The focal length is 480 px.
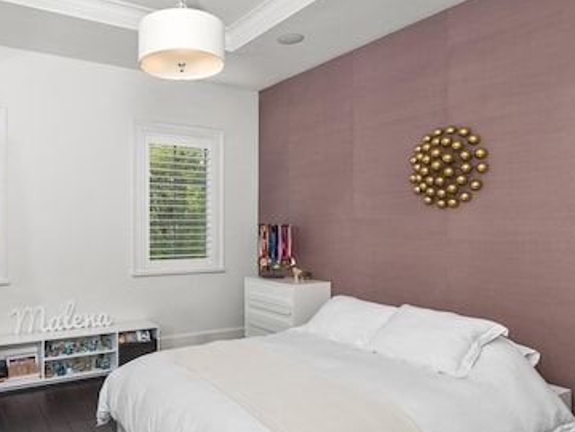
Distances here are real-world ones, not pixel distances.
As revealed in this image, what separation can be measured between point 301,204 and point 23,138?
2.62 metres

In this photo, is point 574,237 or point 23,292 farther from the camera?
point 23,292

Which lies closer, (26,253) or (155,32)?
(155,32)

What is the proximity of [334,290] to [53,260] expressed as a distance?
8.32 ft

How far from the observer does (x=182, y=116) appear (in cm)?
479

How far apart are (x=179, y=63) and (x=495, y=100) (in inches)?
83.6

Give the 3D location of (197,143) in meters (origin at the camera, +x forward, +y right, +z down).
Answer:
(4.94, -0.95, -0.75)

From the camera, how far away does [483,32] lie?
11.4 ft

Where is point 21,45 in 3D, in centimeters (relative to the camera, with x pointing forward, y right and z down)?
(375, -219, -141)

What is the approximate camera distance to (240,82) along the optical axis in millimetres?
5017

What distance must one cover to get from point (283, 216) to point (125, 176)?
166 cm

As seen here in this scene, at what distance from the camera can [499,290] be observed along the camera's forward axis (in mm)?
3357

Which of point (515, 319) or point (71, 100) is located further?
point (71, 100)

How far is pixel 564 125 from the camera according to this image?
310 cm

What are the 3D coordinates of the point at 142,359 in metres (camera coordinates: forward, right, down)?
(2.85, -0.90, 0.88)

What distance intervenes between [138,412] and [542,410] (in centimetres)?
204

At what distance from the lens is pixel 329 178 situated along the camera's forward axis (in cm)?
457

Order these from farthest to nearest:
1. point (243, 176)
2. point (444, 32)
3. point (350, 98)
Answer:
1. point (243, 176)
2. point (350, 98)
3. point (444, 32)

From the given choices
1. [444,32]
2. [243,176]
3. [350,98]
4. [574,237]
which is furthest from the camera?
[243,176]

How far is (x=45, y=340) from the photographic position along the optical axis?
3.68m

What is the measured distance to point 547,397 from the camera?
2678 mm

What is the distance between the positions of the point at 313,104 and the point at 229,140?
0.99 m

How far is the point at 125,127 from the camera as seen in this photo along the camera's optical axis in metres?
4.41
